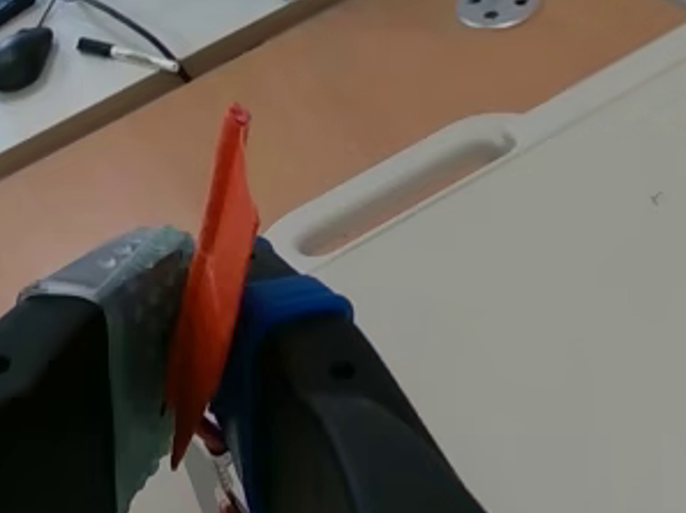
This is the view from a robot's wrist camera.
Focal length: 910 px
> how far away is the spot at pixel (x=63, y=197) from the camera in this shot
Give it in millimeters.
783mm.
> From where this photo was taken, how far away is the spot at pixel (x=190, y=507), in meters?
0.304m.
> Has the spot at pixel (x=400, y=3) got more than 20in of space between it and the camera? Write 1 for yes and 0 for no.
1
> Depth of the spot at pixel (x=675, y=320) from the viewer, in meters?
0.317m.
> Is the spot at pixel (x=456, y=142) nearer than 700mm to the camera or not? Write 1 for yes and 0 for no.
1
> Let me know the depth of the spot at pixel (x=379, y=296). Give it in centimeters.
34.8cm.
